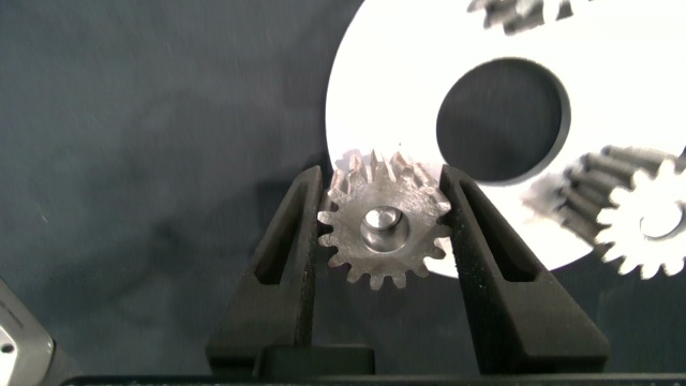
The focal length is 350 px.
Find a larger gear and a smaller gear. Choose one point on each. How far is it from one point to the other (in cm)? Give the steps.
Larger gear: pixel (391, 203), depth ≈ 10.1 cm
Smaller gear: pixel (623, 208), depth ≈ 11.0 cm
Gap in the image plane ≈ 7.5 cm
Depth gap = 11.0 - 10.1 = 0.9 cm
Distance = sqrt(gap in the image plane^2 + depth gap^2) = sqrt(7.5^2 + 0.9^2) = 7.6 cm
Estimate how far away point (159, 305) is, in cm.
18.5
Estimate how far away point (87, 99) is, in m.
0.153
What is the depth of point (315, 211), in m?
0.101
